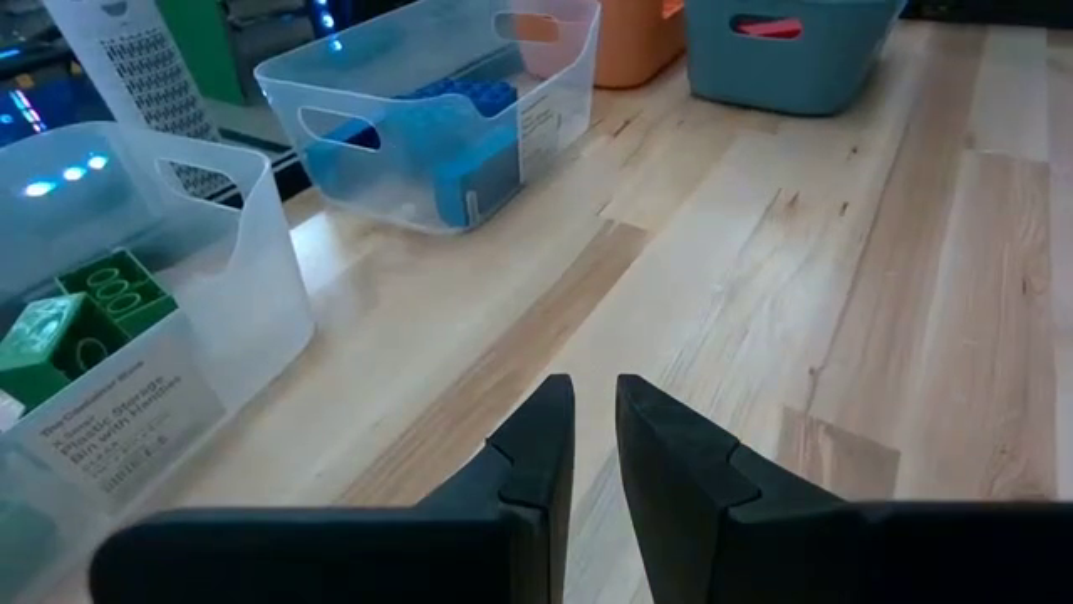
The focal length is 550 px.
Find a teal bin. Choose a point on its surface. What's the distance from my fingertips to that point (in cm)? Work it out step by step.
Where the fingertips would meet: pixel (591, 402), depth ≈ 11.0 cm
Teal bin: pixel (795, 74), depth ≈ 37.6 cm
Forward = object depth − fingertip depth = 37.6 − 11.0 = 26.6 cm
Right of the fingertips ≈ 16.7 cm
Down from the fingertips ≈ -18.1 cm
Straight-line distance = √(forward² + right² + down²) = √(26.6² + 16.7² + (-18.1)²) = 36.2 cm
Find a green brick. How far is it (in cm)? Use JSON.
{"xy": [113, 279], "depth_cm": 25.3}
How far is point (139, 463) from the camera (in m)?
0.188
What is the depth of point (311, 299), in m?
0.272
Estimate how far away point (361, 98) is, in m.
0.271
